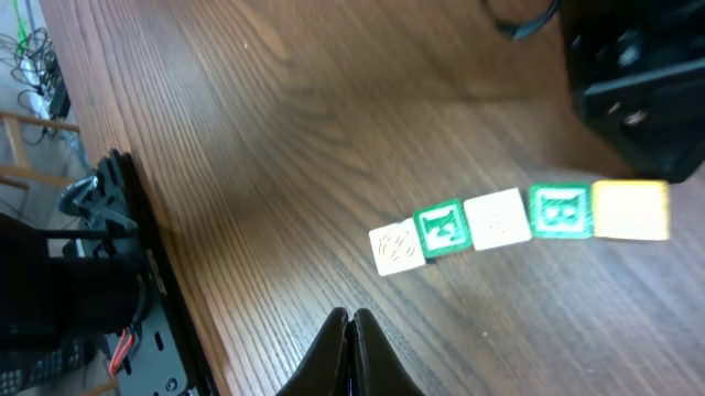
### Work out how far the block at <496, 212> is from the camera's viewpoint.
8.0 inches

### Any idea how wide the block at <496, 212> is?
1.2 inches

